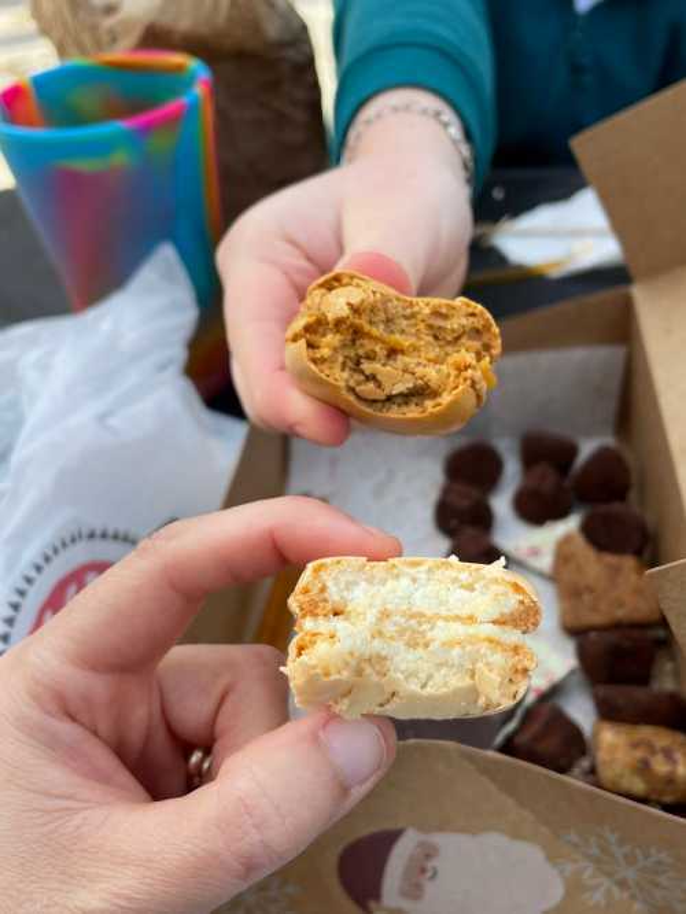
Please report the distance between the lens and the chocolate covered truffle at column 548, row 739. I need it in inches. It's 14.7 inches away.
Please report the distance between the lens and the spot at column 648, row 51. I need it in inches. It's 19.8 inches away.
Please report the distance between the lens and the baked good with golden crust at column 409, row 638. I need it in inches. It's 10.6 inches away.
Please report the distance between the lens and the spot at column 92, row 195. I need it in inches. It's 16.0 inches away.
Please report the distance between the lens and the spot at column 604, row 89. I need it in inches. It's 20.3 inches away.
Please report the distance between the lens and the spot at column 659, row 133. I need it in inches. It's 15.0 inches away.
